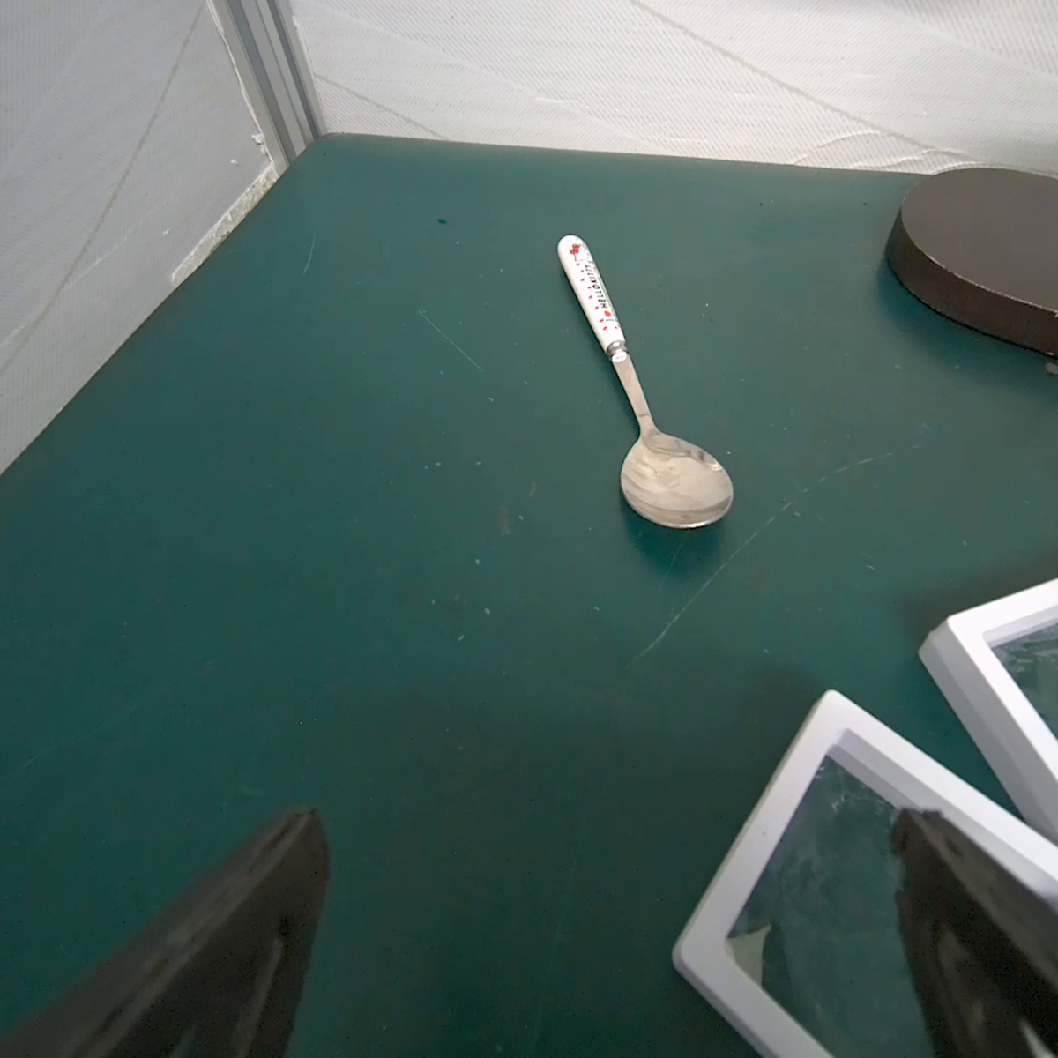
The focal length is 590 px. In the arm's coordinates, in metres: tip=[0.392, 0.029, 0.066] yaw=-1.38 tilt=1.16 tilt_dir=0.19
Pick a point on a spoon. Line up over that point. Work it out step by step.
Spoon: pixel (674, 482)
Going straight down, the gripper lands at: (611, 906)
Error right in the image: about 0.021 m
Error up in the image: about 0.109 m
Image right, in the arm's axes = (cos(yaw), sin(yaw)) = (cos(-1.38), sin(-1.38)) = (0.190, -0.982)
Image up, in the arm's axes = (-sin(yaw), cos(yaw)) = (0.982, 0.190)
Move = error right * image right + error up * image up = 0.021 * (0.190, -0.982) + 0.109 * (0.982, 0.190) = (0.111, 0.000) m
Target = tip + move = (0.392, 0.029) + (0.111, 0.000) = (0.503, 0.029) m
Length of the move = sqrt(0.111^2 + 0.000^2) = 0.111 m
Lined up before the move (within 0.02 m)? 0.111 >= 0.02, so no
